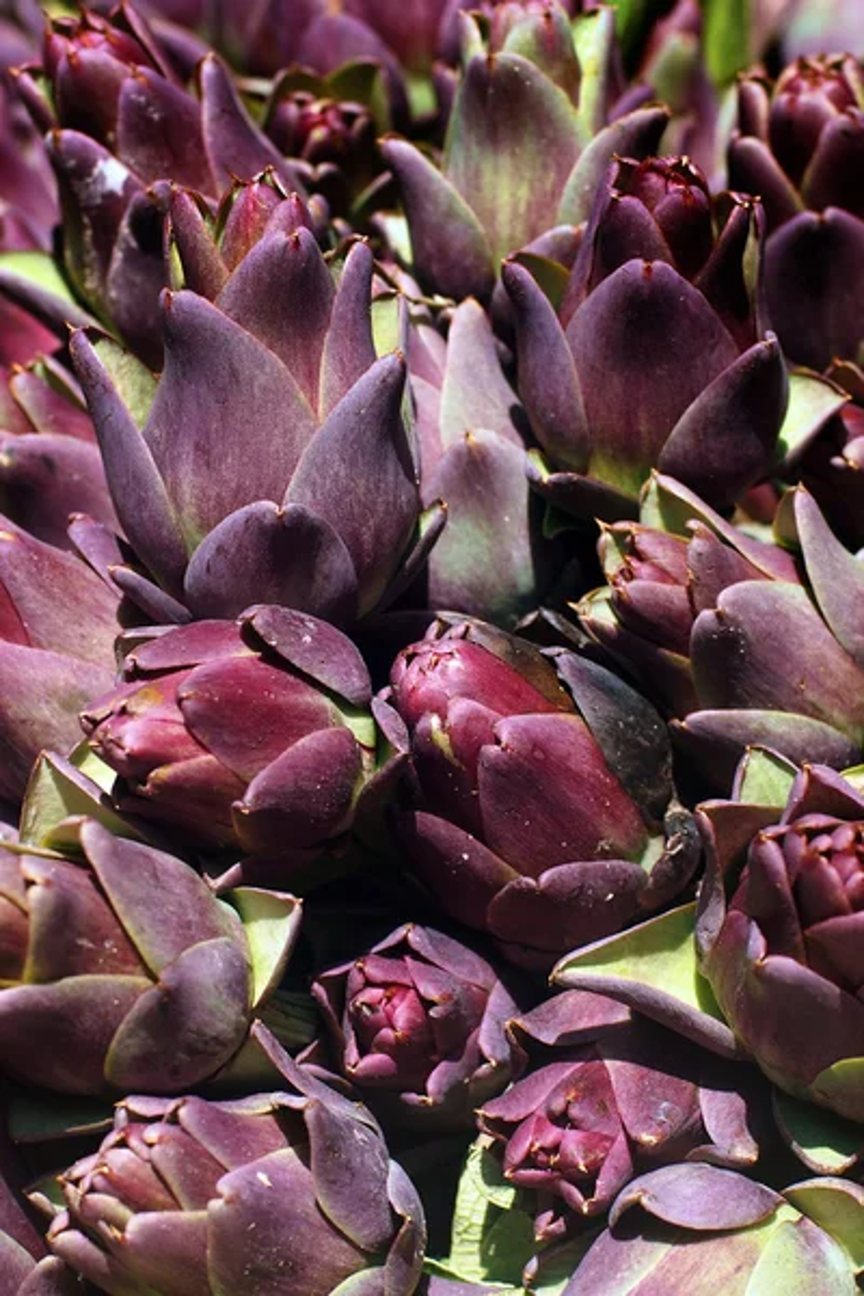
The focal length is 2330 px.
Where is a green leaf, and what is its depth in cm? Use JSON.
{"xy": [651, 973], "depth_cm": 51.7}
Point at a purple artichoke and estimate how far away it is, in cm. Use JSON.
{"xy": [266, 441], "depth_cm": 52.7}
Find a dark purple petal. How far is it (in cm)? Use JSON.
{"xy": [363, 478], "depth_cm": 53.0}
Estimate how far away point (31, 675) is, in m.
0.539
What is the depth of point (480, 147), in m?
0.614
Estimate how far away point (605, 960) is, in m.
0.514
